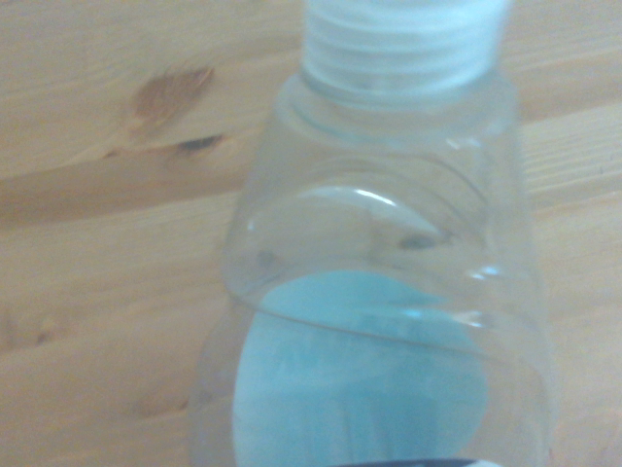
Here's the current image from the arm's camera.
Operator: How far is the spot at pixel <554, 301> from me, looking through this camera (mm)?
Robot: 285
